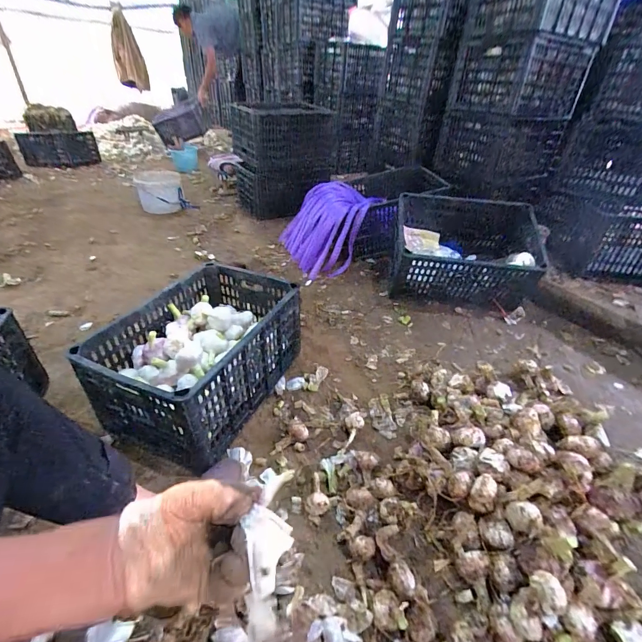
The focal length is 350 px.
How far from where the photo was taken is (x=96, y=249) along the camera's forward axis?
4.967 ft

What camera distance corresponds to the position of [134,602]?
0.243 m

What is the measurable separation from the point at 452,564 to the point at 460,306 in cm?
83.8

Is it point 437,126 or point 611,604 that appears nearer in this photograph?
point 611,604

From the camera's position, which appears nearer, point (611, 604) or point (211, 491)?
point (211, 491)

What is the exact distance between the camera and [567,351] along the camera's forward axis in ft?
3.513

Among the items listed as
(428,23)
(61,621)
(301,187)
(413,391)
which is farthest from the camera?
(301,187)

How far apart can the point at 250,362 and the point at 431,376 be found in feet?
1.534

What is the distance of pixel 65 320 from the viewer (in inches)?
44.27

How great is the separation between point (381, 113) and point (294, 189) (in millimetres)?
650

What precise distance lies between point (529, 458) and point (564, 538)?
0.127 m

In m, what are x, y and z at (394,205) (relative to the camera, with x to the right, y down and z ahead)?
(0.283, -0.448, 1.339)

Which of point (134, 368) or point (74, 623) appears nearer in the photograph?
point (74, 623)

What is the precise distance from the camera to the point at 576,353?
1073 millimetres

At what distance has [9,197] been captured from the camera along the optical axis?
2135mm

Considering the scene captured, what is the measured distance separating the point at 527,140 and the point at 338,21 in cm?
158.2

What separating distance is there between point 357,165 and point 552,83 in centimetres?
126.7

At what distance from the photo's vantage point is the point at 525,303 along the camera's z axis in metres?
1.198

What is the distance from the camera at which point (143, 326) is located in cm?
82.6

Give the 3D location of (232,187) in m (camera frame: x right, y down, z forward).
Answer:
(-0.583, -0.882, 2.296)

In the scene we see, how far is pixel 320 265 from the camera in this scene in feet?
4.527

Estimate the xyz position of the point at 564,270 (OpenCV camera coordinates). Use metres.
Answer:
(0.881, -0.184, 1.258)

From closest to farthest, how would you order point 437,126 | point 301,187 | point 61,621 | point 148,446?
point 61,621, point 148,446, point 437,126, point 301,187
